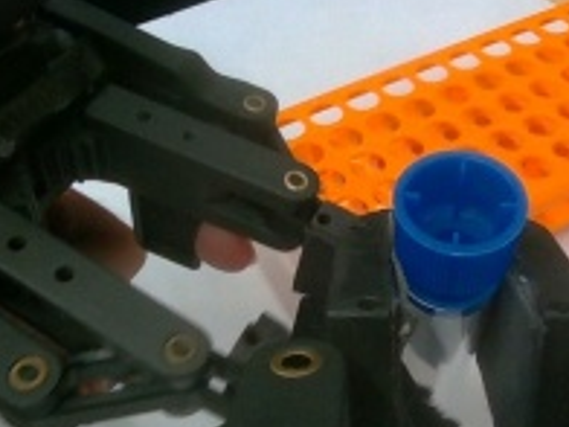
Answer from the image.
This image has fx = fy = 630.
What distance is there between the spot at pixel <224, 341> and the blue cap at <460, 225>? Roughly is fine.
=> About 25 cm.
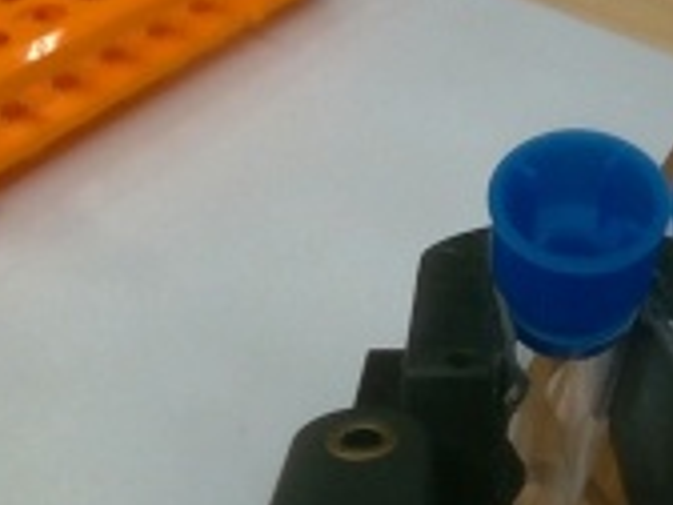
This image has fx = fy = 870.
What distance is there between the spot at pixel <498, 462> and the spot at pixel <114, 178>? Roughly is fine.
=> About 28 cm.
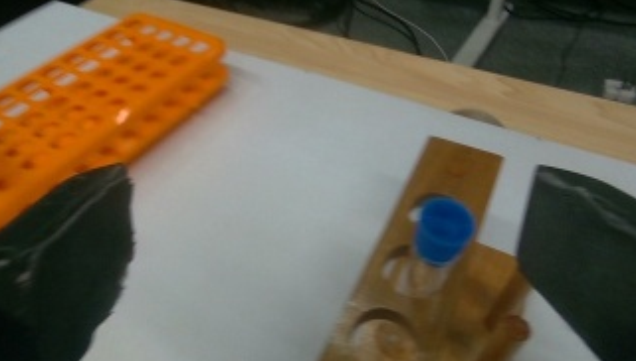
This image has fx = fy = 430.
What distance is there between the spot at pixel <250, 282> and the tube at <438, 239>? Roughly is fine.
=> About 16 cm.
